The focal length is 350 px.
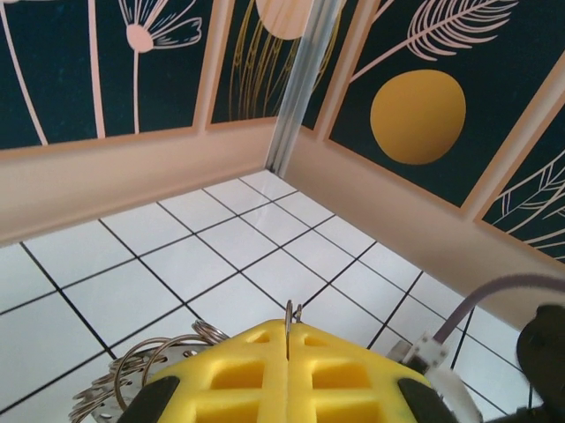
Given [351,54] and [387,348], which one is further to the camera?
[351,54]

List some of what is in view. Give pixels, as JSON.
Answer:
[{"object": "keyring", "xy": [150, 374]}]

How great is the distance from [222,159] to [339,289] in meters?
0.36

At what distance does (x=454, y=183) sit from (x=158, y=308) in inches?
22.03

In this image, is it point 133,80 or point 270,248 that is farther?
point 270,248

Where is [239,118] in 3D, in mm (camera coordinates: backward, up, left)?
(-697, 190, 82)

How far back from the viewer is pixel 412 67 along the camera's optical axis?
25.35 inches

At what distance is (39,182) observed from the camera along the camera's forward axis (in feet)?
1.46

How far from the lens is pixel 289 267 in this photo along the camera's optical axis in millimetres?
549

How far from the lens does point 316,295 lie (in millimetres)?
513

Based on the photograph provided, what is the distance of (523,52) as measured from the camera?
544mm

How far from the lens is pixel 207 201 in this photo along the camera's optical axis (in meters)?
0.63

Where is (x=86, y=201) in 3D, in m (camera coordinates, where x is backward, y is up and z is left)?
(-0.512, 0.018, 0.286)

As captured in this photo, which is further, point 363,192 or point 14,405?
point 363,192

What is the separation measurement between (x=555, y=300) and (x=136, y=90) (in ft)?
2.53

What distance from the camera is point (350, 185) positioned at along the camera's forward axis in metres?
0.79

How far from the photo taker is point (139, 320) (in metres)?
0.40

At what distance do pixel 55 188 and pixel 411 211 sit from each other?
2.060 ft
